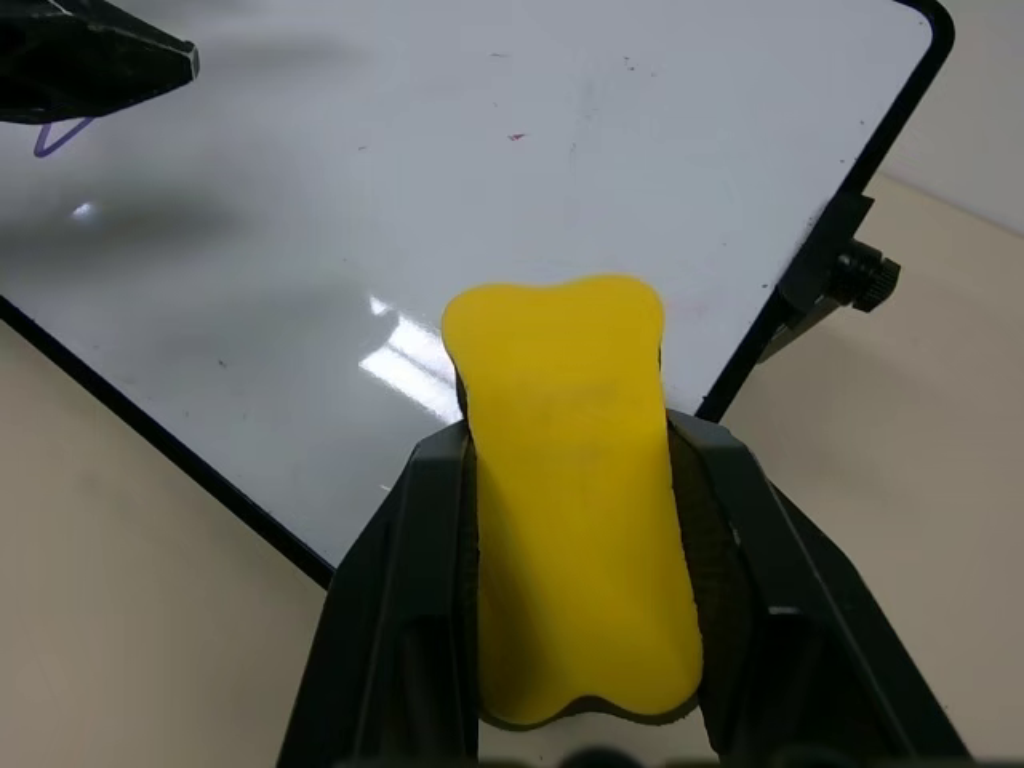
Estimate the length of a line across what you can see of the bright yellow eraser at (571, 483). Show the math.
Real size ≈ 6.0 cm
Edges: (551, 287), (593, 694)
Size in pixels = √((593 - 551)² + (694 - 287)²) = 409 px
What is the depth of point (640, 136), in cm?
14.6
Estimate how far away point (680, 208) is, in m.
0.138
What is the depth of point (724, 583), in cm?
7.0
